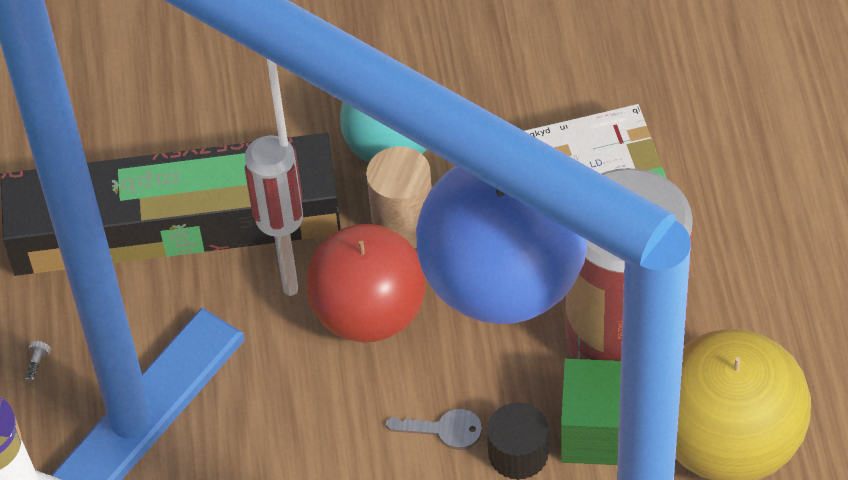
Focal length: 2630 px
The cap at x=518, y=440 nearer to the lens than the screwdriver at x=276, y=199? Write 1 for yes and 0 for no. 0
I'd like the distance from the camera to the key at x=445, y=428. 1.44 m.
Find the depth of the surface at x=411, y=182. 1.47 m.
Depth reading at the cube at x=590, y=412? 1.40 m.
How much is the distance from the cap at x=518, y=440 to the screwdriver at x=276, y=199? 0.36 m.
